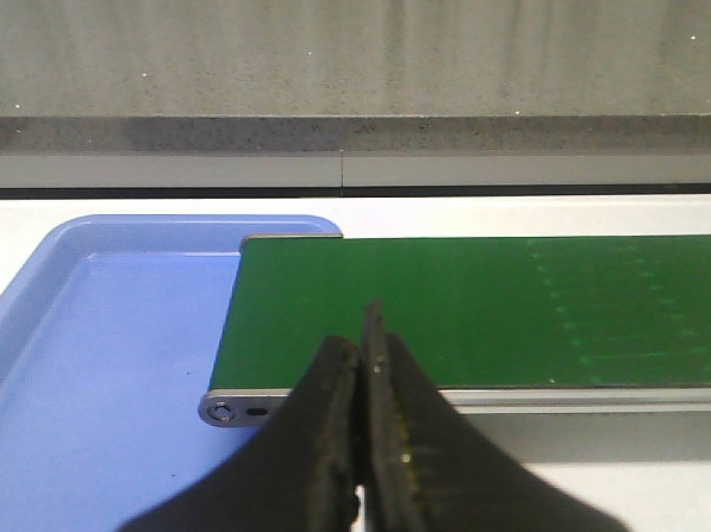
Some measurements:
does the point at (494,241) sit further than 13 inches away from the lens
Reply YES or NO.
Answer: YES.
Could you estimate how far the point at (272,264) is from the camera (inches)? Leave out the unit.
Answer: 16.9
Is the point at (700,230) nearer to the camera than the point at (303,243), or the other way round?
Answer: point at (303,243)
